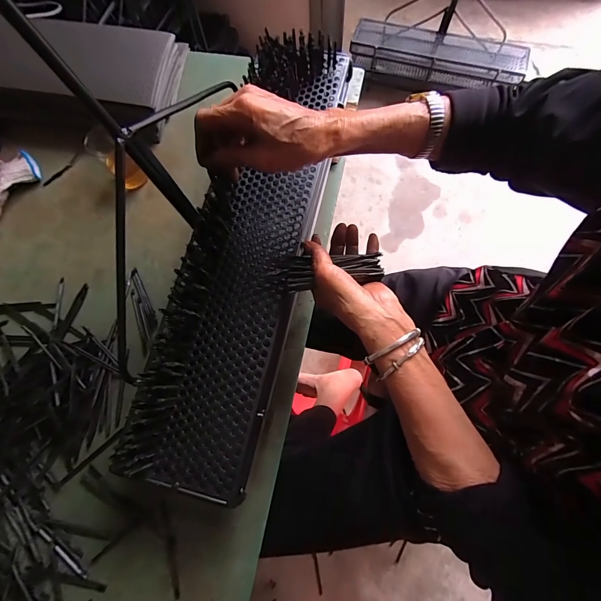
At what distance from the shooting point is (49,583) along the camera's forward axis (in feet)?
1.30

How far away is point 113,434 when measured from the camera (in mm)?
440

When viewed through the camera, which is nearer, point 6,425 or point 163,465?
point 163,465

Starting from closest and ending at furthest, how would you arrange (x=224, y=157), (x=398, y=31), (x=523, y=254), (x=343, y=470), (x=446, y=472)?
1. (x=446, y=472)
2. (x=224, y=157)
3. (x=343, y=470)
4. (x=523, y=254)
5. (x=398, y=31)

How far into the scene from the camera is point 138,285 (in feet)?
1.63

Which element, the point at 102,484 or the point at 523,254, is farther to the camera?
the point at 523,254

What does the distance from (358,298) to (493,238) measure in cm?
98.5

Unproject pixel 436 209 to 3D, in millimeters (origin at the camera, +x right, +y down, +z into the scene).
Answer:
(488, -326, 1127)

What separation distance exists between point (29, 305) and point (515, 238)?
1.27 meters

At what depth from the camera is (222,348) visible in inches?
14.58

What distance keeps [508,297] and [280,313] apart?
0.887 ft

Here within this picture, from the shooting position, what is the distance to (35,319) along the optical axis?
0.49 m

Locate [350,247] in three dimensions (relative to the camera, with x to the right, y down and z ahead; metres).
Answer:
(0.062, -0.065, 0.389)

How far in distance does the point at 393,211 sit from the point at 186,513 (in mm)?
1082

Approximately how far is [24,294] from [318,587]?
1.03m

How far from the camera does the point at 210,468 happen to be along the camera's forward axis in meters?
0.34

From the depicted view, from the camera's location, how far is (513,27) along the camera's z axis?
1.28m

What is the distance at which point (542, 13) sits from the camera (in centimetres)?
131.5

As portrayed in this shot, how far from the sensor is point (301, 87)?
44.4 cm

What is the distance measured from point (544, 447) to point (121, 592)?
19.88 inches

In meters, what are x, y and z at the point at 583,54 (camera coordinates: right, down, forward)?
(1.187, -1.032, 1.320)

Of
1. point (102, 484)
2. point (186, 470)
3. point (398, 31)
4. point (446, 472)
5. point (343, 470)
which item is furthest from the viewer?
point (398, 31)

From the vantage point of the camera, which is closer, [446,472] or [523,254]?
[446,472]
